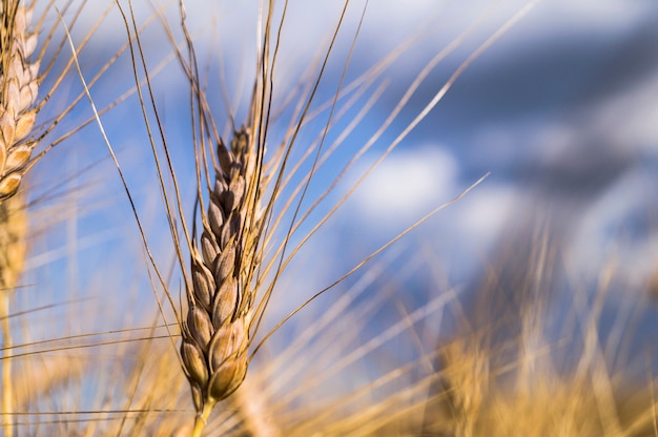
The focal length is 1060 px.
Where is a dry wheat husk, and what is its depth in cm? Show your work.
Pixel: (223, 281)
Edge pixels: (204, 419), (242, 129)
Span in pixels = √((242 - 204)² + (419 - 129)²) = 292 px
Physical span ≈ 7.0 cm
Depth = focal length × physical span / span in pixels = 1060 × 7.0 / 292 = 25.4 cm
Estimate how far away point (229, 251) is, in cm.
25.3
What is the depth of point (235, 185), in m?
0.263
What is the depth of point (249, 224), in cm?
25.7
